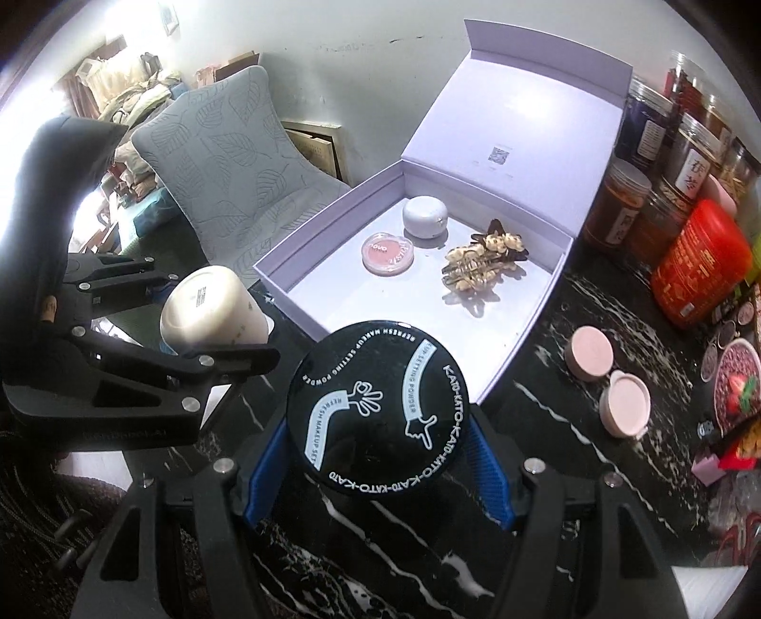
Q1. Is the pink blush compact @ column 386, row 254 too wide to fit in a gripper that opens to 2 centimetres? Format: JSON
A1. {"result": true}

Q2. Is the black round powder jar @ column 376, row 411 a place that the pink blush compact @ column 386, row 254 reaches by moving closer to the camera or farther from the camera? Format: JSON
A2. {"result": "closer"}

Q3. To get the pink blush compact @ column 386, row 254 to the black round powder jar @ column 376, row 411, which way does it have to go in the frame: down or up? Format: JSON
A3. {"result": "down"}

